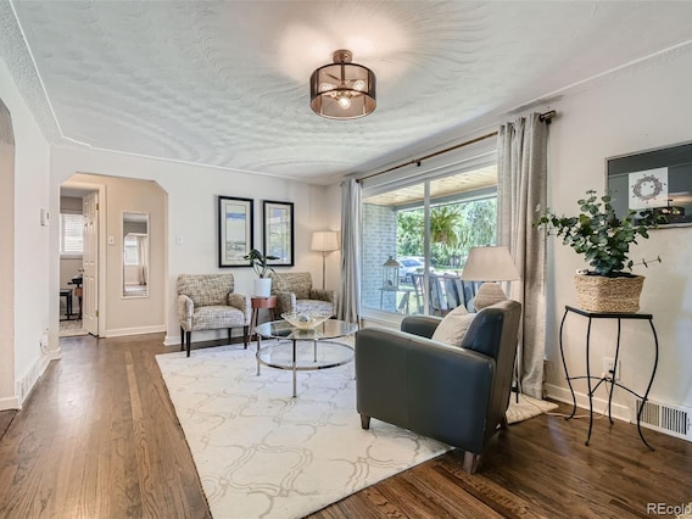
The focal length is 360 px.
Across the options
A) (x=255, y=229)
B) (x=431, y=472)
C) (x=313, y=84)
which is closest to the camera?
(x=431, y=472)

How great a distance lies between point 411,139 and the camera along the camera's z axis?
3786 mm

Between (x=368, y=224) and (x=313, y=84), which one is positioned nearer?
(x=313, y=84)

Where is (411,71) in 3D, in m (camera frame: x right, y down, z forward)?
(0.43, -1.26, 2.40)

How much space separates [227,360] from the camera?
3780mm

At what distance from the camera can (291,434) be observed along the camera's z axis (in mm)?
2198

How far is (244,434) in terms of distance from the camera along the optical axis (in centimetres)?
219

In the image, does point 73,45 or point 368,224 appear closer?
point 73,45

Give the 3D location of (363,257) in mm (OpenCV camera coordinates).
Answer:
(248, -27, 5134)

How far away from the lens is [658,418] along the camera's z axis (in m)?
2.36

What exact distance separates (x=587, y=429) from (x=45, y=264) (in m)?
4.80

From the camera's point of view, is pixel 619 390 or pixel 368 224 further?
pixel 368 224

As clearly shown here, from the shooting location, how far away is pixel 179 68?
233cm

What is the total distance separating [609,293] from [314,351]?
7.42 feet

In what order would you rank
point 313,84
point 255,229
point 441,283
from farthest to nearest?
point 255,229 → point 441,283 → point 313,84

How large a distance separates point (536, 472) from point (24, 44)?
3.72 metres

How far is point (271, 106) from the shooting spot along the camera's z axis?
2.92 metres

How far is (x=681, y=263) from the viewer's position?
229cm

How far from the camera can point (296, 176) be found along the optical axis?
5.34 meters

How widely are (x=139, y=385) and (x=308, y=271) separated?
121 inches

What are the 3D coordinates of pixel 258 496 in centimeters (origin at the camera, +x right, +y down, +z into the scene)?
(-40, 108, 162)

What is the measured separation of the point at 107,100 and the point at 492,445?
369cm

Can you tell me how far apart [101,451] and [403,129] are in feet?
11.2
